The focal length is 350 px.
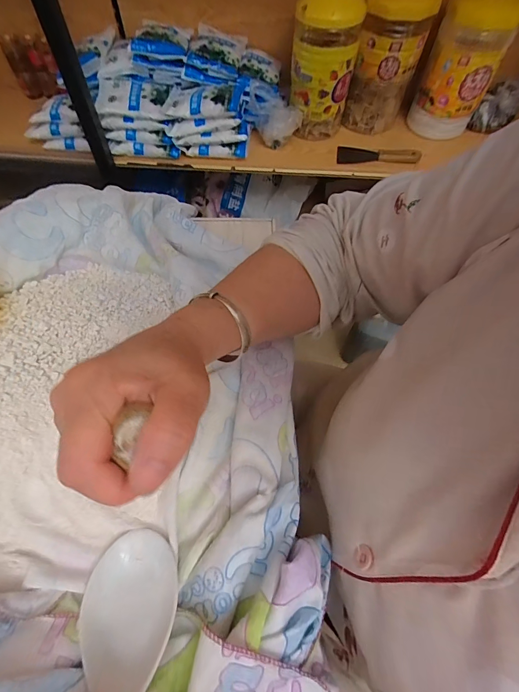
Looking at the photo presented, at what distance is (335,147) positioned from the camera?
2.773 ft

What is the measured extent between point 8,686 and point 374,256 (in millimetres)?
359

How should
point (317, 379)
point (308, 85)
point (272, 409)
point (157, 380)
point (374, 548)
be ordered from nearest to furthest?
point (157, 380)
point (374, 548)
point (272, 409)
point (317, 379)
point (308, 85)

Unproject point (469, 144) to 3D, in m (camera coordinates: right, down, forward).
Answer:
(0.506, -0.487, 0.866)

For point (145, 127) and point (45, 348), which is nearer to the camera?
point (45, 348)

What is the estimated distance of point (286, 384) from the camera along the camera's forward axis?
0.33 metres

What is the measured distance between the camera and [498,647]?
16.7cm

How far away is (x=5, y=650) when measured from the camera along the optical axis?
0.686ft

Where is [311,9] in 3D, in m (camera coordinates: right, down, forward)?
(0.092, -0.613, 0.641)

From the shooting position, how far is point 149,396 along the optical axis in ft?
0.54

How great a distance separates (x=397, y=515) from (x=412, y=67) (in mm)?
900

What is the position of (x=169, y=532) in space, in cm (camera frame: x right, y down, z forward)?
(-7.3, 15.0, 27.4)

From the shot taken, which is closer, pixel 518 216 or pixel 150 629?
pixel 518 216

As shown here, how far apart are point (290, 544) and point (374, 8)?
0.89 m

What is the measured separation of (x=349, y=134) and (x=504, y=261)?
0.84m

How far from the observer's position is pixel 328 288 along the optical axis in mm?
298

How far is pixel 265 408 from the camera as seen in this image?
1.025ft

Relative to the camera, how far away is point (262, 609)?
0.22m

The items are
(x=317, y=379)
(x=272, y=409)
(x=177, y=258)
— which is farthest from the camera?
(x=317, y=379)

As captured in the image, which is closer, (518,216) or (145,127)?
(518,216)

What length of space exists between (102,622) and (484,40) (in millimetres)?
1057

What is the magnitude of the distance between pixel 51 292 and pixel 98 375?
267 mm

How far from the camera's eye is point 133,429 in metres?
0.15
